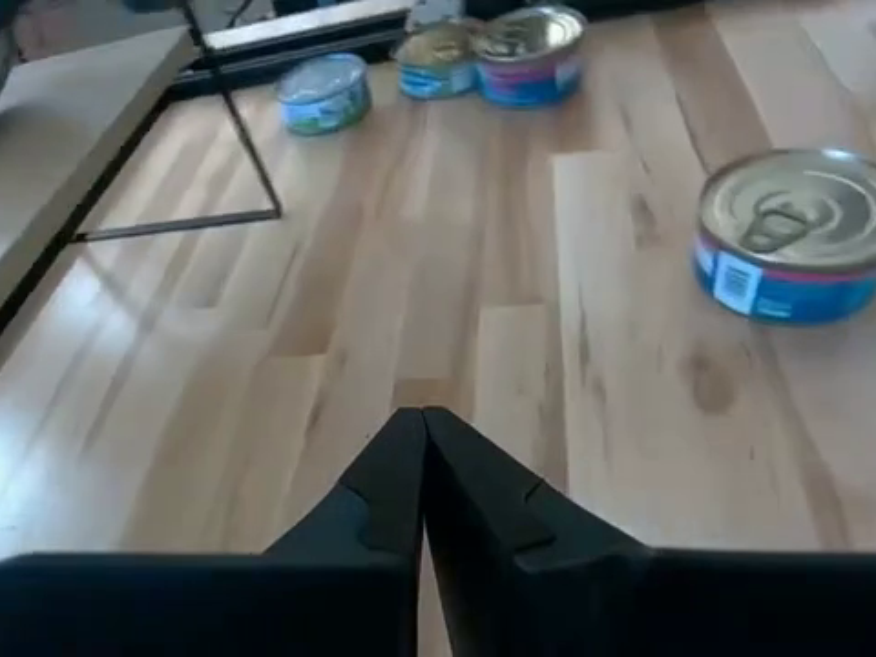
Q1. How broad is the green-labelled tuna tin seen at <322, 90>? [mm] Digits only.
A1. 77

